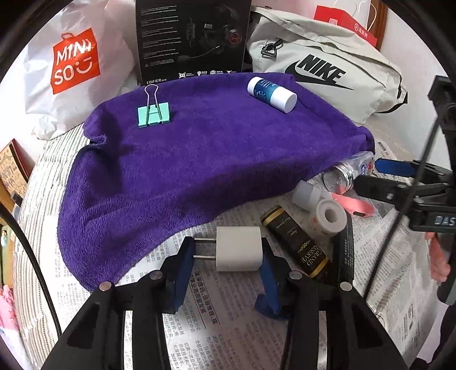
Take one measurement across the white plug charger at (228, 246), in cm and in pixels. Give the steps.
Actual size: about 2.8 cm
Edges: (228, 226), (228, 271)
Size in pixels = 271 - 226 = 45 px
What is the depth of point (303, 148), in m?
0.19
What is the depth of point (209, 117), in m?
0.21
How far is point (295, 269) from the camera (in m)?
0.12
